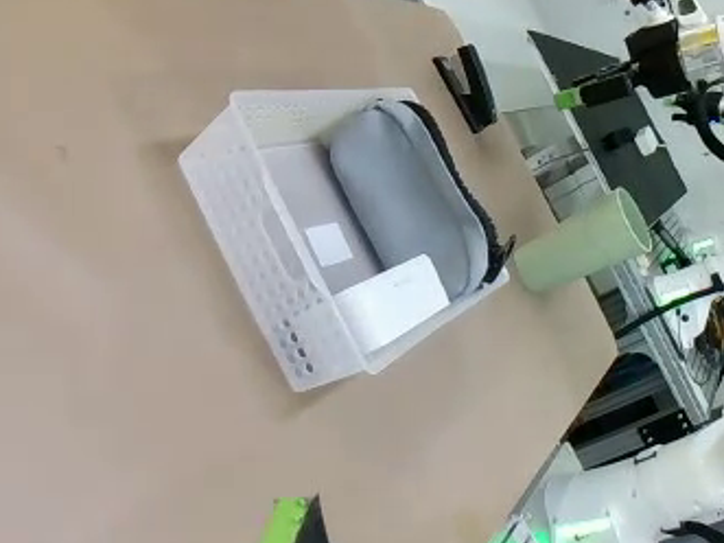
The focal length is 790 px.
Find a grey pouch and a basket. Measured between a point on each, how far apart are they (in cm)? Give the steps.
Grey pouch: at (412, 206), depth ≈ 70.2 cm
Basket: at (257, 169), depth ≈ 50.9 cm
Difference across the image ≈ 8.8 cm
Depth difference = 70.2 - 50.9 = 19.3 cm
Total distance = √(difference across the image² + depth difference²) = √(8.8² + 19.3²) = 21.2 cm
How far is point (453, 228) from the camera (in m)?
0.70
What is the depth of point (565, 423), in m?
0.91
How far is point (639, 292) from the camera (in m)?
2.05
